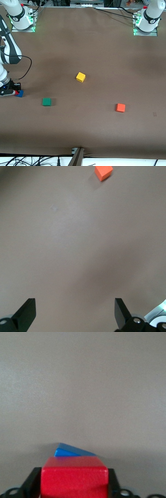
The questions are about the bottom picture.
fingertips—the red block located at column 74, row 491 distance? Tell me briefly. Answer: 34 mm in a straight line.
